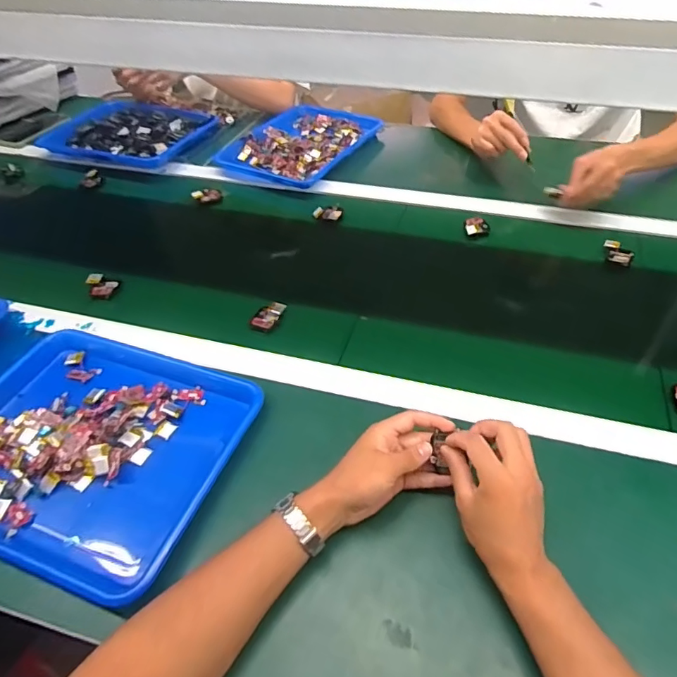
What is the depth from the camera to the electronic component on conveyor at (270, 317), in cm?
69.8
